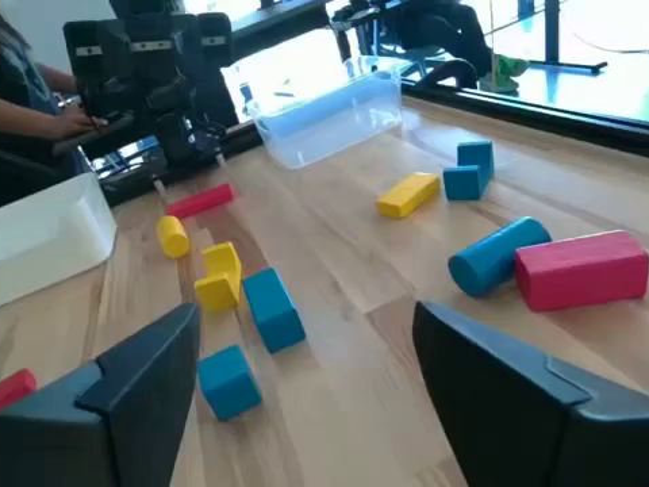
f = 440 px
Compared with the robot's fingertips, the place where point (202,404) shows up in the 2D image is lower.
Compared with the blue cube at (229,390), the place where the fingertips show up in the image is higher.
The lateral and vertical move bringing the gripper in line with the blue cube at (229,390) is 4 centimeters to the left and 13 centimeters down.
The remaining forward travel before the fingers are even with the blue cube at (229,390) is 13 centimeters.
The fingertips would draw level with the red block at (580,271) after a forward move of 14 centimeters.
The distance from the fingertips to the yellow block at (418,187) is 35 centimeters.
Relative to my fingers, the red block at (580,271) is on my right.
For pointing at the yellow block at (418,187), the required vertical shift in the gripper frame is down.
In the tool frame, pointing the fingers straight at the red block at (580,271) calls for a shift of 17 centimeters to the right and 5 centimeters down.
